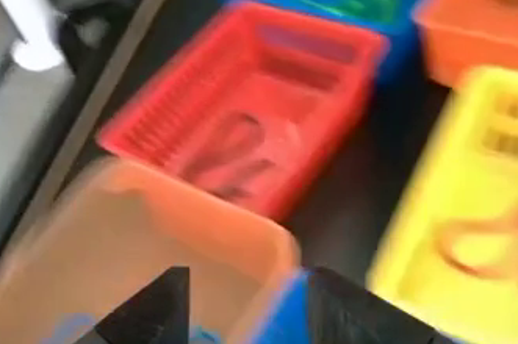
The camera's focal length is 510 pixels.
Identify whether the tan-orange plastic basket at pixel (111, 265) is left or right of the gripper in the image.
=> left
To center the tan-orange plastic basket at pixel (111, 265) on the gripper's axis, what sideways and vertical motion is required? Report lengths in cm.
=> left by 6.9, then down by 9.1
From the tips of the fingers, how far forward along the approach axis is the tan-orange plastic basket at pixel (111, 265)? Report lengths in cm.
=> 18.6
